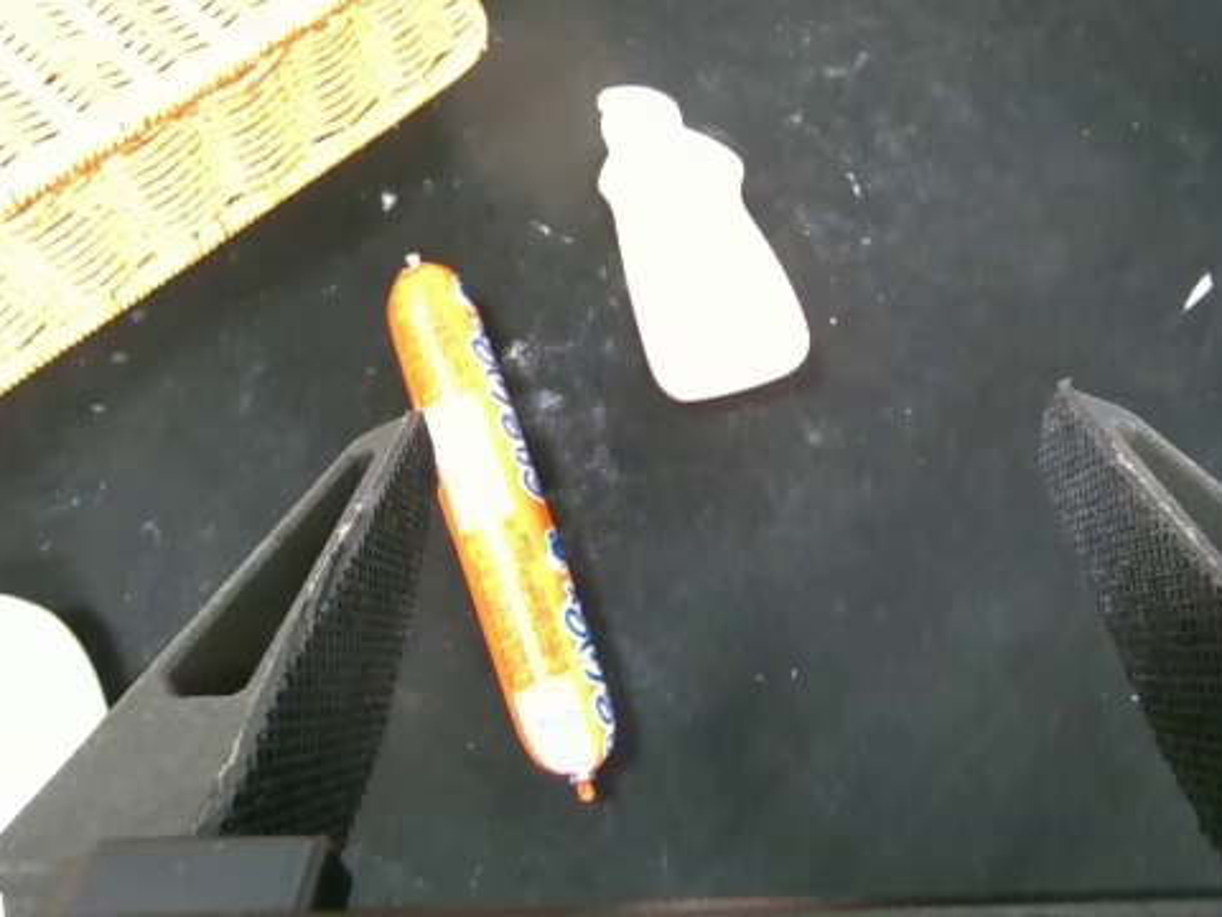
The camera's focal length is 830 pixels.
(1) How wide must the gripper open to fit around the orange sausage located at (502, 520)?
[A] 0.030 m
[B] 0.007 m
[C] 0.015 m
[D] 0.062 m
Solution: A
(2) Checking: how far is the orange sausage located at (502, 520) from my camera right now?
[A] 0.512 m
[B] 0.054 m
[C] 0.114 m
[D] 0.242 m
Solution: D
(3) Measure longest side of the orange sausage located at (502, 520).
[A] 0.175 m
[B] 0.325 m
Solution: A
